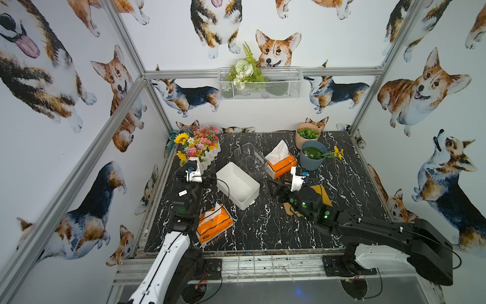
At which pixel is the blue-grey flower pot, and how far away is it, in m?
(312, 153), 1.037 m
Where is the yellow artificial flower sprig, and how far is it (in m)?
(337, 153), 0.934 m
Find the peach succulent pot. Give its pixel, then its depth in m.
(304, 132), 1.068 m
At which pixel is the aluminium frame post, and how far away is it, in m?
(363, 114), 1.139 m
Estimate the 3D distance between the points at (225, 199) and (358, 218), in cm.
60.7
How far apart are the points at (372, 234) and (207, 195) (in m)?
0.726
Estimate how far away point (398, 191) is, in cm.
90.4
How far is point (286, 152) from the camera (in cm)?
99.7
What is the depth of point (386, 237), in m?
0.477
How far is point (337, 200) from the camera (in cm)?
94.6
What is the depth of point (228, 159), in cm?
110.8
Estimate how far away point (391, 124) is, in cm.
94.2
